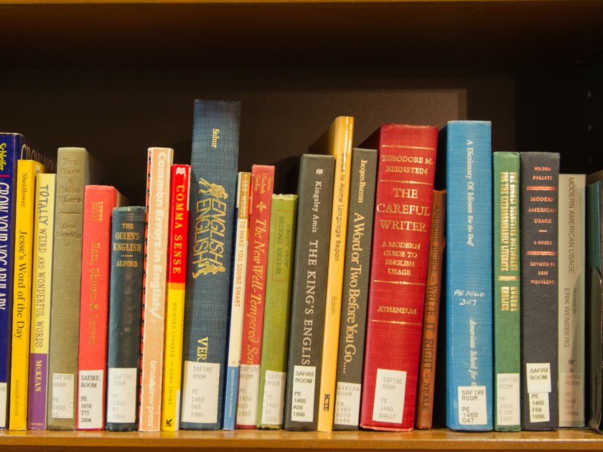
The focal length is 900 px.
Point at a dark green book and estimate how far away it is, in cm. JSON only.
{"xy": [505, 287], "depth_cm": 70.6}
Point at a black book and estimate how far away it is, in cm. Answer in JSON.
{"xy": [538, 289], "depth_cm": 70.7}
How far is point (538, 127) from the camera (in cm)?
88.1
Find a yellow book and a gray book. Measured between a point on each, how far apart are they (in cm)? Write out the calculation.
Yellow book: pixel (334, 266), depth ≈ 70.9 cm
Gray book: pixel (67, 284), depth ≈ 70.6 cm
Difference across the image ≈ 20.9 cm
Depth difference = 70.9 − 70.6 = 0.3 cm
Distance = √(difference across the image² + depth difference²) = √(20.9² + 0.3²) = 20.9 cm
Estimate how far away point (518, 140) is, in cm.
88.1
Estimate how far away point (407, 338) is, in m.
0.707
